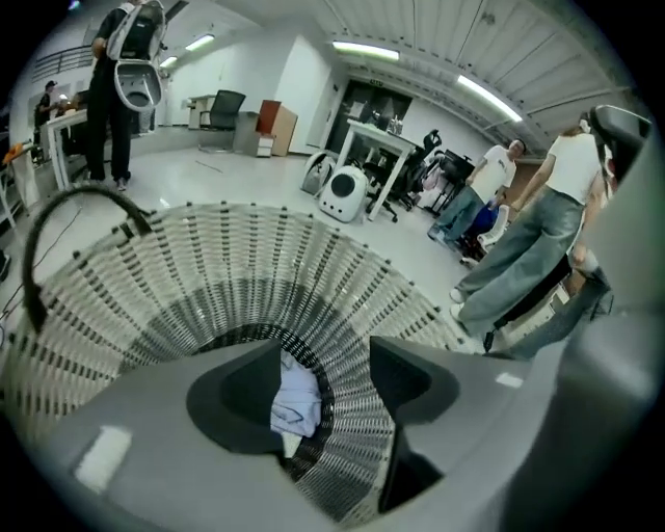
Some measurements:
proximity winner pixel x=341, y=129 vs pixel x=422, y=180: pixel x=422, y=180
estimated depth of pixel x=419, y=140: 3.22 metres
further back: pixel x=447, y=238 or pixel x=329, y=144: pixel x=329, y=144
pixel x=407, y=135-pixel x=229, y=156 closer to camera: pixel x=229, y=156
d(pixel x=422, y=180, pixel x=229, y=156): 3.15 metres
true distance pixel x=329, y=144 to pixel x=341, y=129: 0.60 metres
